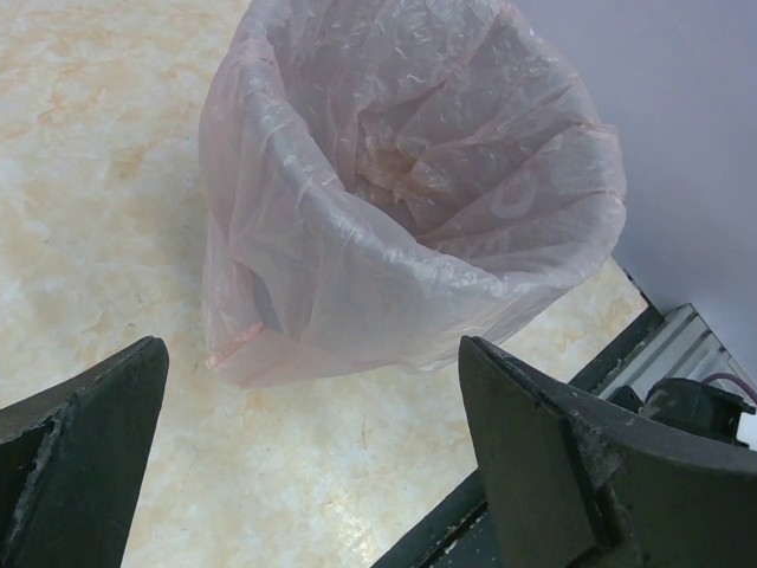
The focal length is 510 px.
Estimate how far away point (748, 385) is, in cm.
70.7
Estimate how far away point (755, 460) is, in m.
0.06
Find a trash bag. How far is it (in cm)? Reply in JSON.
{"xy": [412, 162], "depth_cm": 45.5}
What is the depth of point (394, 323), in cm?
26.4
